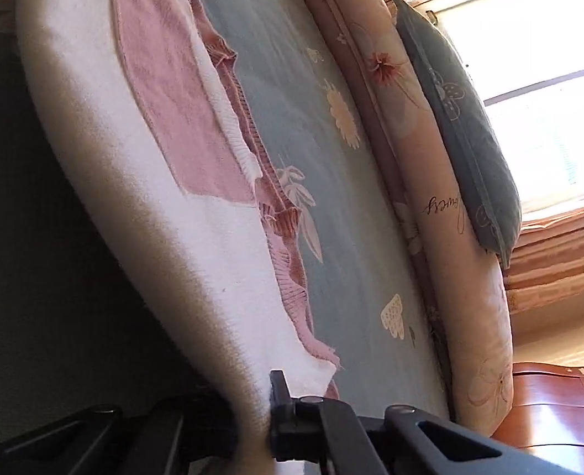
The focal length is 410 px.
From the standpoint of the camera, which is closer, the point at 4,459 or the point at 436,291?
the point at 4,459

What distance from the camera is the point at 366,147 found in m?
0.857

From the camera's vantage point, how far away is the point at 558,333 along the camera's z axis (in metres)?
1.994

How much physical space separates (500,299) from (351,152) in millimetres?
544

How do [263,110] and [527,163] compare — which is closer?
[263,110]

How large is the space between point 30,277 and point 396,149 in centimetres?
83.0

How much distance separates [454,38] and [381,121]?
1.963m

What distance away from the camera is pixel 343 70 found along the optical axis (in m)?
0.920

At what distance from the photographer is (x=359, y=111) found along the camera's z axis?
91.3 cm

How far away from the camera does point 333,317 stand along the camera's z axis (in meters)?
0.425

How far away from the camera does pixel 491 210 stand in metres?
0.862

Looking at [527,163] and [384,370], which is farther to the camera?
[527,163]

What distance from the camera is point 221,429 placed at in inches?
3.61

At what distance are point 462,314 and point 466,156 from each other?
0.358 meters

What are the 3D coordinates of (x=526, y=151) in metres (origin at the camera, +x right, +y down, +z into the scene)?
(1.443, -0.560, 2.208)

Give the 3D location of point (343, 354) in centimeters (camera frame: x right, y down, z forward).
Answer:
(5.6, 12.1, 41.9)

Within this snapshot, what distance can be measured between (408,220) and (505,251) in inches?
9.28

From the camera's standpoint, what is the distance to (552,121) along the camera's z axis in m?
2.111

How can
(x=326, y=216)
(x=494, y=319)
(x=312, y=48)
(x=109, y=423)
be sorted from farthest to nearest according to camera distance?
1. (x=494, y=319)
2. (x=312, y=48)
3. (x=326, y=216)
4. (x=109, y=423)

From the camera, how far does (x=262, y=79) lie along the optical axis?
1.577 feet

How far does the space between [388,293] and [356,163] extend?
25.1 centimetres

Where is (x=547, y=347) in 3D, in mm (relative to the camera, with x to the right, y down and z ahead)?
(1409, 546, 1881)

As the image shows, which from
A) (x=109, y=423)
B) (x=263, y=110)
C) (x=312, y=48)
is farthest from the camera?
(x=312, y=48)
